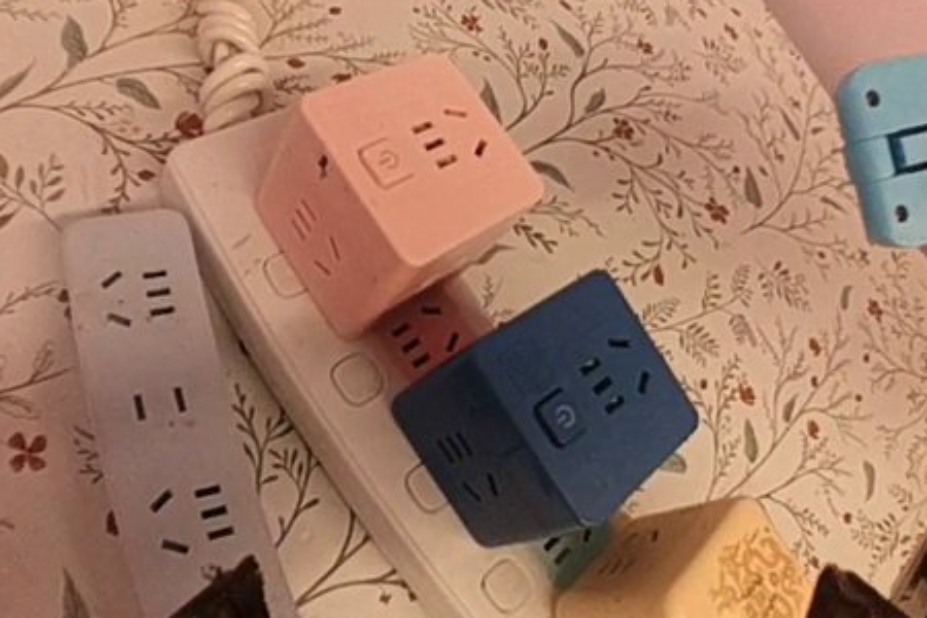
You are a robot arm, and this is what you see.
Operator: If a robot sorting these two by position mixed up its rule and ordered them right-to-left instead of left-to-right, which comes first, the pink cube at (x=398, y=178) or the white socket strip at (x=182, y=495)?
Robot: The pink cube.
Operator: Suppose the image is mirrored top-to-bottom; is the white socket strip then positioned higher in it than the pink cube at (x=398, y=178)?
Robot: Yes.
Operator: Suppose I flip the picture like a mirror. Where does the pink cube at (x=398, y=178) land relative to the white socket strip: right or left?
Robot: Left.
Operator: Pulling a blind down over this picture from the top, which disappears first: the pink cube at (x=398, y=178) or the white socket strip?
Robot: The pink cube.
